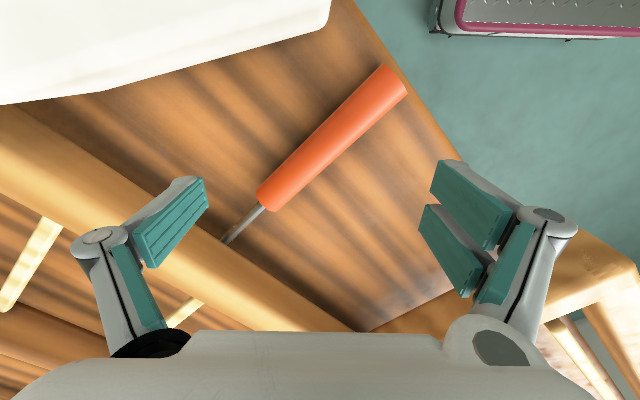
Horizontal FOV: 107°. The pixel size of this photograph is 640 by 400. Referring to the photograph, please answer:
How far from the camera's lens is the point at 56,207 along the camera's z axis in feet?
0.516

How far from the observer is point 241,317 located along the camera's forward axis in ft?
0.711

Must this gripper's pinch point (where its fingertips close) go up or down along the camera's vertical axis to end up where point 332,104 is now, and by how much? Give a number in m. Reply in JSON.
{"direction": "up", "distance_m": 0.072}

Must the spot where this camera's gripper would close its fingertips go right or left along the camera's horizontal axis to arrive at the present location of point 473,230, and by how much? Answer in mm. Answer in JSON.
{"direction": "right", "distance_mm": 61}

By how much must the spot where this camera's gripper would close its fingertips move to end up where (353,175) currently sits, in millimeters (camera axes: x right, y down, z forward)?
(32, -19, 89)

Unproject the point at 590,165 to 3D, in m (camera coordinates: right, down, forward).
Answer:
(1.188, -0.152, 1.049)

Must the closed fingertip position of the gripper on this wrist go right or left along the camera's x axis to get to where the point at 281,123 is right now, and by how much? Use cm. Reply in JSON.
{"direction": "left", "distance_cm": 3.0}

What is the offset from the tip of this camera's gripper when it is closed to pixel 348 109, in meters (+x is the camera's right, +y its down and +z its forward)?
(0.022, -0.061, 0.039)

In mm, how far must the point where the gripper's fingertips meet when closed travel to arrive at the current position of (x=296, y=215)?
115

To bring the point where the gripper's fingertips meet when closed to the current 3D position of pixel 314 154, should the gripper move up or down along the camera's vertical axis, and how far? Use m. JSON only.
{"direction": "up", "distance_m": 0.032}

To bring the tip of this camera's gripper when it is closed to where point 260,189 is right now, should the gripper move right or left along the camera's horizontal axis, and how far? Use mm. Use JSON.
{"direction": "left", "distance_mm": 50}

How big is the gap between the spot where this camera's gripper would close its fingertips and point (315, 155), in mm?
60

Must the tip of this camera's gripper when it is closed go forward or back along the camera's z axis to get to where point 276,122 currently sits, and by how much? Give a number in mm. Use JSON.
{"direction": "forward", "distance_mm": 65}

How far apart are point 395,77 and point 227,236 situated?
197mm

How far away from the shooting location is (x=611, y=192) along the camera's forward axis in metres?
1.117

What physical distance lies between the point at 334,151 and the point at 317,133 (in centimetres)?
1.9

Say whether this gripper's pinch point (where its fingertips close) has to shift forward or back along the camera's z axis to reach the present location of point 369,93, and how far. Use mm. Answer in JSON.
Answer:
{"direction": "forward", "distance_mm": 32}

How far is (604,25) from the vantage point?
0.603 metres

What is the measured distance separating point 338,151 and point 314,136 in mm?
22

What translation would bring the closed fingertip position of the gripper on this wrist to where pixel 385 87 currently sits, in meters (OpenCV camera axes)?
(0.045, -0.072, 0.028)
